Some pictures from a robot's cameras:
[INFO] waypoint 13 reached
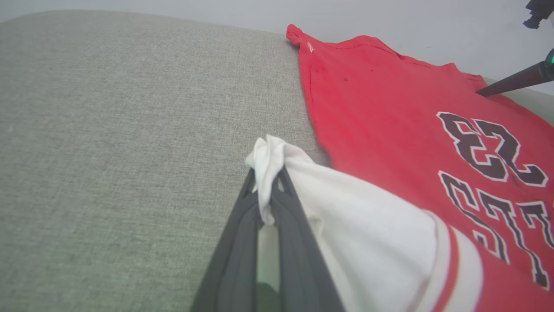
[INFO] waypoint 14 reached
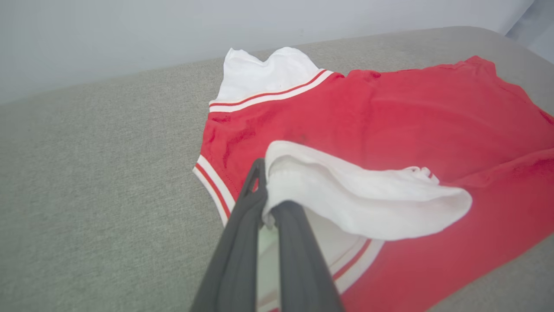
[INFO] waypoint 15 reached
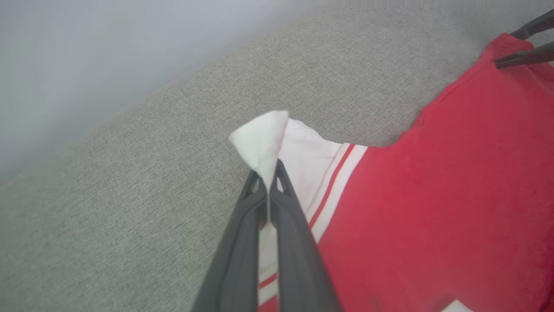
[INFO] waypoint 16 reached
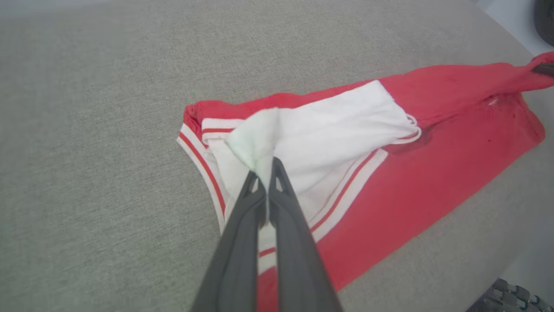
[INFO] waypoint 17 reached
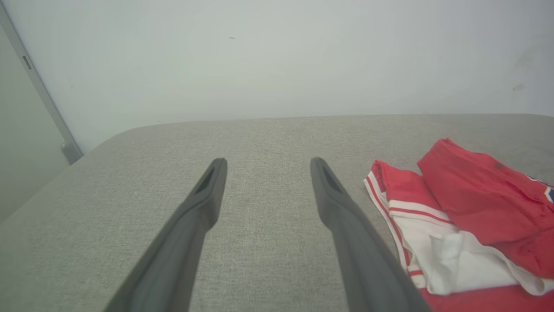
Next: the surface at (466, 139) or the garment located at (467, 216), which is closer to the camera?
The garment located at (467, 216).

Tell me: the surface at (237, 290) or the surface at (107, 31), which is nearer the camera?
The surface at (237, 290).

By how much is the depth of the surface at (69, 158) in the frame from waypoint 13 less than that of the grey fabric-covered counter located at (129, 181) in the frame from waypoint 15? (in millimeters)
58 millimetres.

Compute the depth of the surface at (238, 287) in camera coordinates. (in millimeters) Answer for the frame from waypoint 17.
Approx. 184 millimetres.

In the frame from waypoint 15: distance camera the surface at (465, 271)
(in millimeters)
Approx. 153 millimetres.

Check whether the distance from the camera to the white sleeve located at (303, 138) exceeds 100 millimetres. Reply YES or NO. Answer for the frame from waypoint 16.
YES.

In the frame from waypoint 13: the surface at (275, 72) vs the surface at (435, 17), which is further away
The surface at (435, 17).

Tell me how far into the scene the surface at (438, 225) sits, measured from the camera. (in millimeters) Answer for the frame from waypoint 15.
Approx. 166 millimetres.

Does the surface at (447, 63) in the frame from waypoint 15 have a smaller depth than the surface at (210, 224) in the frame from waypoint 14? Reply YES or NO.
NO.

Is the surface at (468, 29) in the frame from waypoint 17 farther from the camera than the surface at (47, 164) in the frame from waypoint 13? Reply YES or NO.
YES.

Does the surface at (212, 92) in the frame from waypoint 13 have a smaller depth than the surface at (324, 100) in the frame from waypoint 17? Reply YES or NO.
YES.

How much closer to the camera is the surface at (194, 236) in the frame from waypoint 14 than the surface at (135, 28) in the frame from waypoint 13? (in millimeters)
86 millimetres.

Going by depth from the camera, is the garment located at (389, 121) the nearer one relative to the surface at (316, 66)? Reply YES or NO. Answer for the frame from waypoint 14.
YES.

